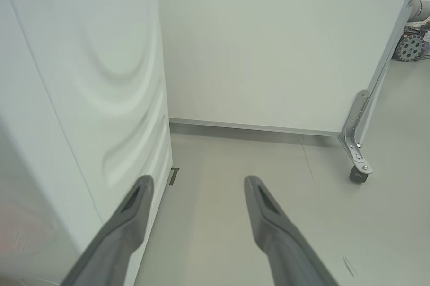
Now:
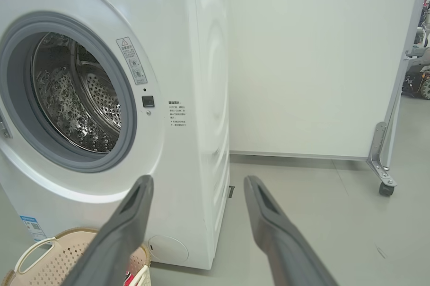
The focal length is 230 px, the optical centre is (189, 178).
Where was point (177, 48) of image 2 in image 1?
out of view
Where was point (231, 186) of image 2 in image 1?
[174, 167]
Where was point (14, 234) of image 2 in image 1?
out of view
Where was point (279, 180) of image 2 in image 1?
[235, 158]
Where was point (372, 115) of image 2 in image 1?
[355, 81]
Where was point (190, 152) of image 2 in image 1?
[14, 172]
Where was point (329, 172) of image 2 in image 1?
[294, 149]
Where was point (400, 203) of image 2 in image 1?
[374, 193]
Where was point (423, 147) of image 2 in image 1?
[397, 118]
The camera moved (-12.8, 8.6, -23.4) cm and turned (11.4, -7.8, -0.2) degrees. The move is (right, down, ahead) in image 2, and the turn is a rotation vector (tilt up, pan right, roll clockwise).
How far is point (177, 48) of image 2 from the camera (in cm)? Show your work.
In image 1: out of view, so can't triangulate
Estimated depth: about 36.4 cm
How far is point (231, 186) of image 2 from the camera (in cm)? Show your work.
In image 1: (174, 167)
Lens distortion: small
With the camera's turn undone = (174, 167) rotated by (-11.4, 7.8, 0.2) degrees = (205, 213)
Parallax in y = 213 - 186 = 27 px
Pixels from centre = 213 - 178 = 35 px
Depth = (focal length * move down - pixels from centre * move ahead) / parallax = (230 * 8.6 - 35 * (-23.4)) / 27 = (1978 - (-819)) / 27 = 2797 / 27 = 103.6 cm
